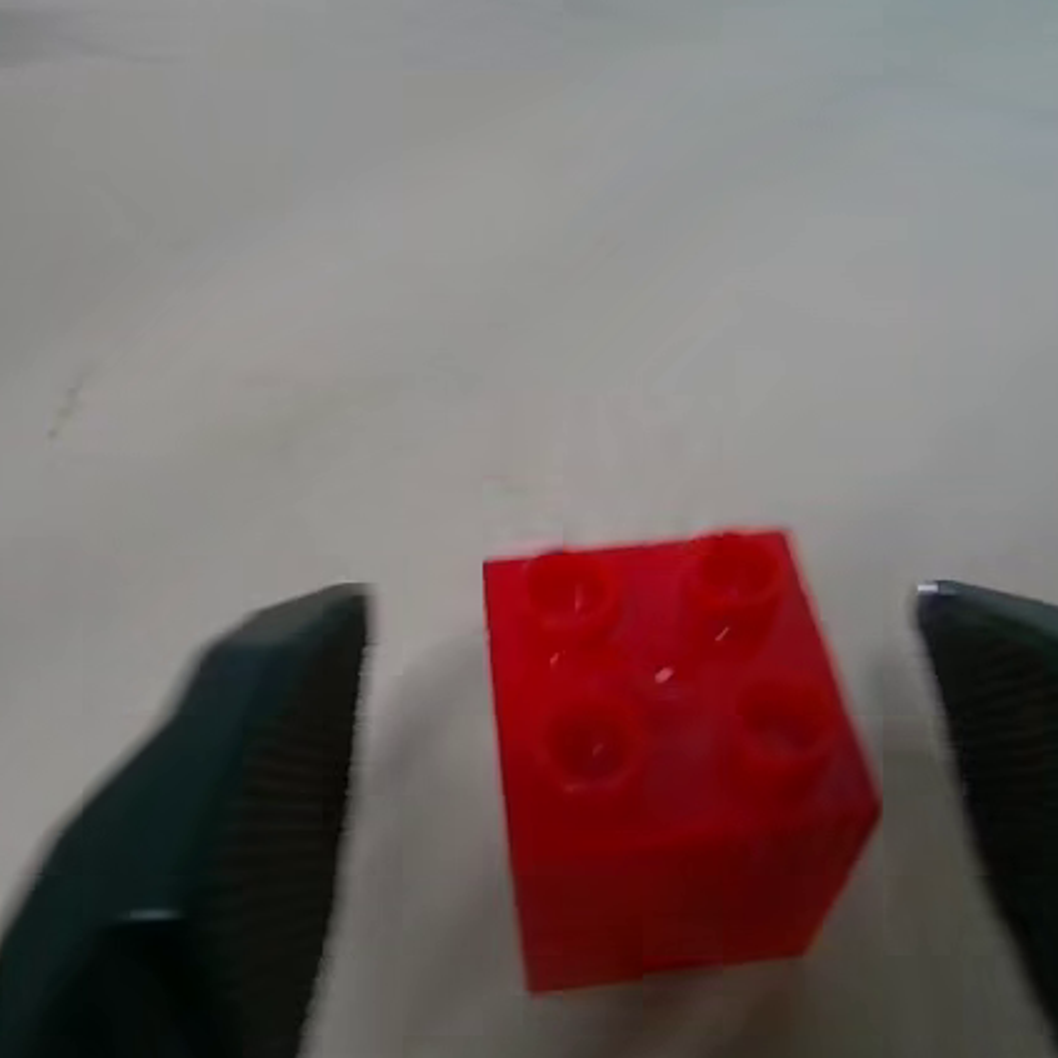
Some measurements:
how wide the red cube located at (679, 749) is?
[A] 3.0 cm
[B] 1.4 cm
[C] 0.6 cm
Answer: [A] 3.0 cm
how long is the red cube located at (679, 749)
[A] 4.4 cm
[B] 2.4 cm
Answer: [A] 4.4 cm
